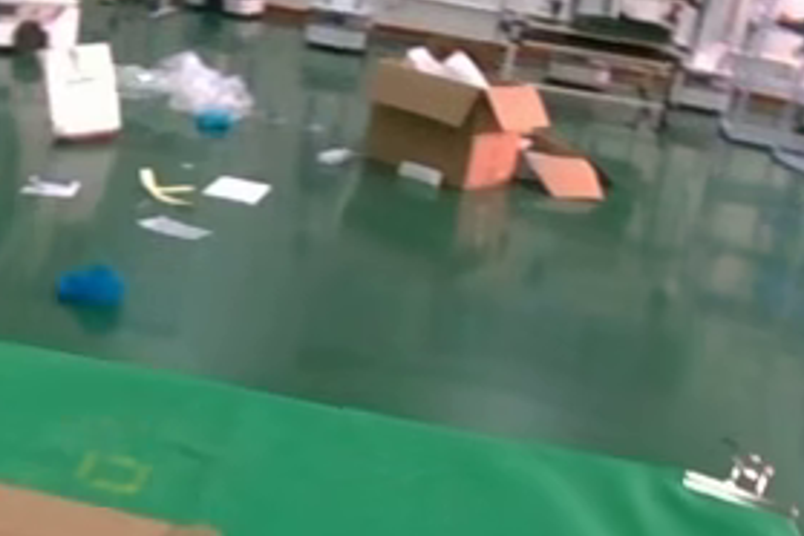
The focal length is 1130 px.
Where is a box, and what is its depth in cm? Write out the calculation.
Position in the image: (453, 131)
Edge pixels: (372, 114), (520, 142)
Size in the image = √((520 - 372)² + (142 - 114)²) = 151 px
Physical size ≈ 60.5 cm
Distance = focal length × physical size / size in the image = 1130 × 60.5 / 151 = 452.7 cm
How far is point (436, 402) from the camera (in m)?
2.621
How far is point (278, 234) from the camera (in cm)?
356.7
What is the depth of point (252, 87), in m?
5.613
